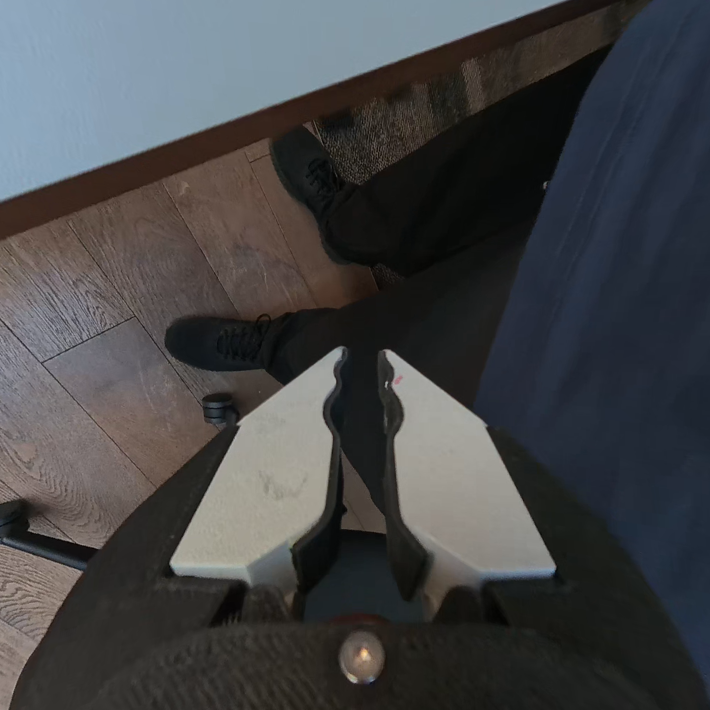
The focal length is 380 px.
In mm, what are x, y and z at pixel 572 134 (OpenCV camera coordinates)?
(73, -73, 135)

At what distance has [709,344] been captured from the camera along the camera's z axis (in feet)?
0.31

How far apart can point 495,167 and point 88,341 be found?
70.3 centimetres

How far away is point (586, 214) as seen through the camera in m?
0.13

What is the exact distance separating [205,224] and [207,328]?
19.9cm

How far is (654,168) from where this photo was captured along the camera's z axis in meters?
0.11

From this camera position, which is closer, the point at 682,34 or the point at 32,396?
the point at 682,34

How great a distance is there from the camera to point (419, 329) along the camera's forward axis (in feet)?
0.77

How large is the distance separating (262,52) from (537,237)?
4.12 inches

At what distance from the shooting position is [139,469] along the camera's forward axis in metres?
0.77

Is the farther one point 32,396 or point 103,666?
point 32,396

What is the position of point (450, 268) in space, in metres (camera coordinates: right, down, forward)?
(0.060, -0.052, 0.244)

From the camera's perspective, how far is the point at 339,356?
0.12 metres

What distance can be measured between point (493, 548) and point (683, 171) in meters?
0.12

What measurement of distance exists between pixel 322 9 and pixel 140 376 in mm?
792

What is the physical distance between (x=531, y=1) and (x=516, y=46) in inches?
50.81

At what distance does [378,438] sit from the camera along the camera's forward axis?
254 mm

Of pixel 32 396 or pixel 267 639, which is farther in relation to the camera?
pixel 32 396

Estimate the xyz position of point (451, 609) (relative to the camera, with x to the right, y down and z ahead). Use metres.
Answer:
(0.015, 0.039, 0.054)

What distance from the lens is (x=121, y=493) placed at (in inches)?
29.97

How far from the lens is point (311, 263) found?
88.9 cm

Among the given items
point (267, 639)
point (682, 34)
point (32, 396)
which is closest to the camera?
point (267, 639)

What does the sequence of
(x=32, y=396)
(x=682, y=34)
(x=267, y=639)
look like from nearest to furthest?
(x=267, y=639) → (x=682, y=34) → (x=32, y=396)
